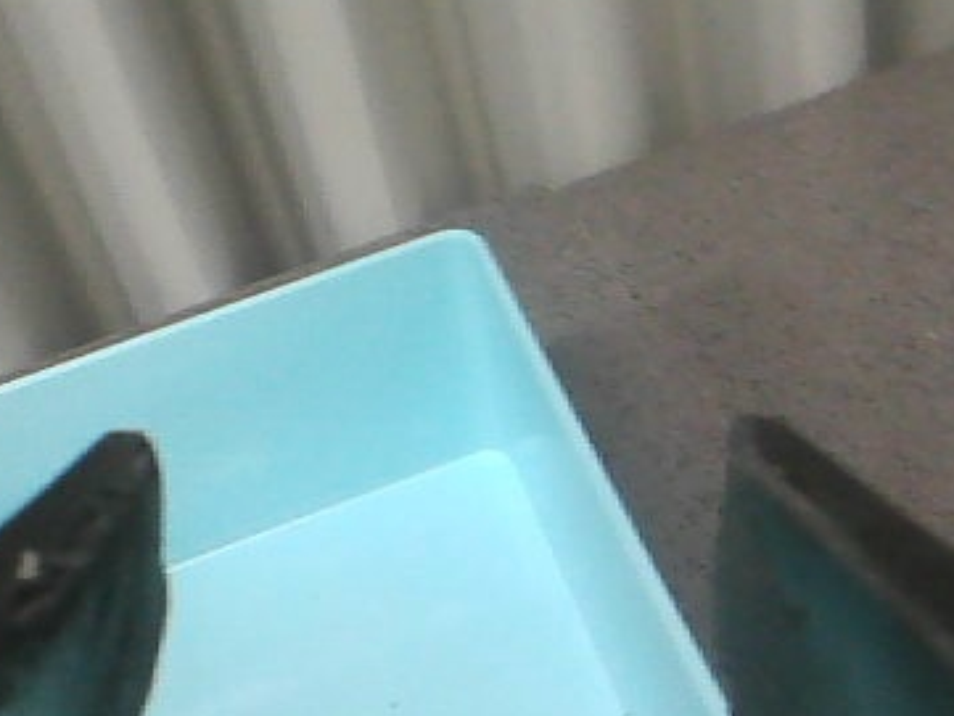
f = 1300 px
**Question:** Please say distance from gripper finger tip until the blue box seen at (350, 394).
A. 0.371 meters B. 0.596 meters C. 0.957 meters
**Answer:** A

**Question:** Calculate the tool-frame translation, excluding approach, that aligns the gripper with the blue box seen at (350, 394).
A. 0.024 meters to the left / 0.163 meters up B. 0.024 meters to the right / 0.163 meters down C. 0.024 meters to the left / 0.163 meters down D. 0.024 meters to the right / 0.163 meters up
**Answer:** C

